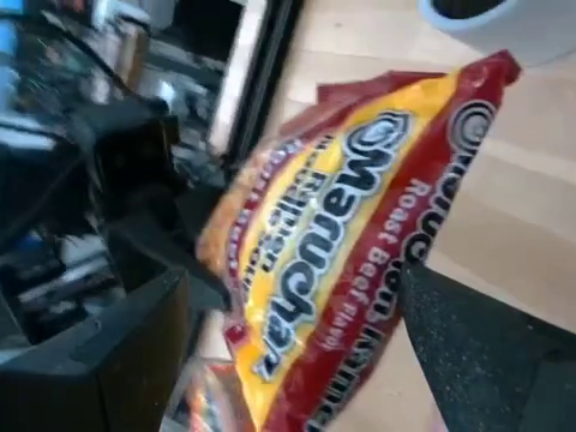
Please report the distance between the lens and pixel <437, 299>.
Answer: Roughly 9 cm from the viewpoint.
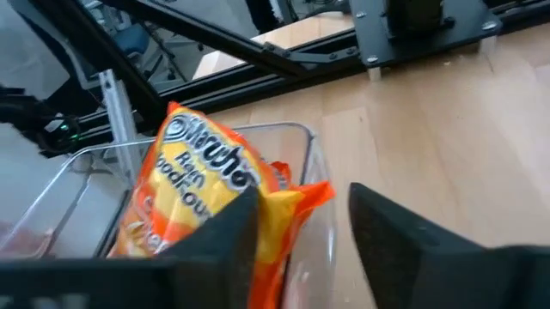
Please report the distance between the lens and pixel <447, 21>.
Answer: Roughly 28 cm from the viewpoint.
